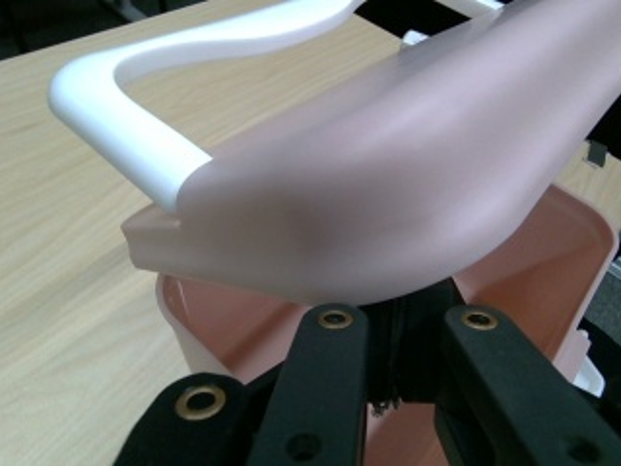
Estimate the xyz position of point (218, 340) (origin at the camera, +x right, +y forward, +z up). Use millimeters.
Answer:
(-61, 288, -73)

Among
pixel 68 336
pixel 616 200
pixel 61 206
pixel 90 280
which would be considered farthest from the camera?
pixel 616 200

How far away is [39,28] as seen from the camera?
5.358 ft

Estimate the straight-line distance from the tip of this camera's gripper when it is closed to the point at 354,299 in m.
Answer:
0.032

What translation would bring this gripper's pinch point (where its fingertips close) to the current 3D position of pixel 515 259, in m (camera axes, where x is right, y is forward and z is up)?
(0.129, 0.182, -0.013)

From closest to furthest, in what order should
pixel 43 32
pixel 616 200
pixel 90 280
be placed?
pixel 90 280 → pixel 616 200 → pixel 43 32

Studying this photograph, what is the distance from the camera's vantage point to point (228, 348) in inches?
11.56

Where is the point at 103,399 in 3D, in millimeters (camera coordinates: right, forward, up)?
(-129, 272, -104)

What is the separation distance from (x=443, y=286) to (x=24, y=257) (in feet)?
1.118

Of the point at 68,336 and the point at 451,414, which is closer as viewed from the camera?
the point at 451,414

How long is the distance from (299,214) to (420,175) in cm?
2.3

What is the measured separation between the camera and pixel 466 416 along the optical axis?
6.9 cm

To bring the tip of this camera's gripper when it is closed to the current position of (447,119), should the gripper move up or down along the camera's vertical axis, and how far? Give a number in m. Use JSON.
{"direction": "up", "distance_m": 0.027}

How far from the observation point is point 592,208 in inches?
9.47

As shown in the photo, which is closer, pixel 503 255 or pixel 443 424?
pixel 443 424

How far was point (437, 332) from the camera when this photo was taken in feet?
0.262

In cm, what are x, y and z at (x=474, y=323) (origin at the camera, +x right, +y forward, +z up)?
(2.9, 7.2, -1.6)

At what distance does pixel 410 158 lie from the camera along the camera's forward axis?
72mm

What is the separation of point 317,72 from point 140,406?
41.5 centimetres

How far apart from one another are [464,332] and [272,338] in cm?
24.8

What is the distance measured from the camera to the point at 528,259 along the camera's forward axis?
0.285m

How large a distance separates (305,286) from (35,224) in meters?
0.336

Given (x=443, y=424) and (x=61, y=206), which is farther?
(x=61, y=206)

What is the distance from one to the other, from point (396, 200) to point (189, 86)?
0.458 meters

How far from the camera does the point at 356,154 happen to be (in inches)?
2.82

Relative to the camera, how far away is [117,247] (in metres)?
0.340

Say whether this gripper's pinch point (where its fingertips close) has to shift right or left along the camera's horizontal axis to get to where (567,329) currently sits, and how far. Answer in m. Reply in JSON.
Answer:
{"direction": "right", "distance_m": 0.103}
